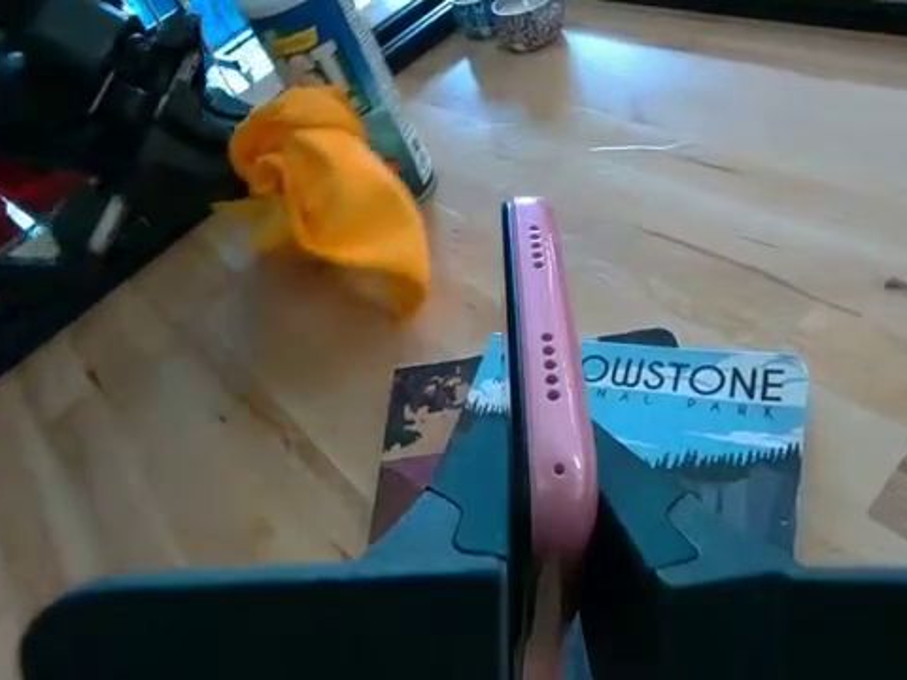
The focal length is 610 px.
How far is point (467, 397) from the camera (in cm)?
31.7
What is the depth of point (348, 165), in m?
0.34
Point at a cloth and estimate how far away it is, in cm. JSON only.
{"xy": [329, 204], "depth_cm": 34.5}
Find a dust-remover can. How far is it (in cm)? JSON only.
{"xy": [312, 31], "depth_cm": 34.9}
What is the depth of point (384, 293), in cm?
39.9
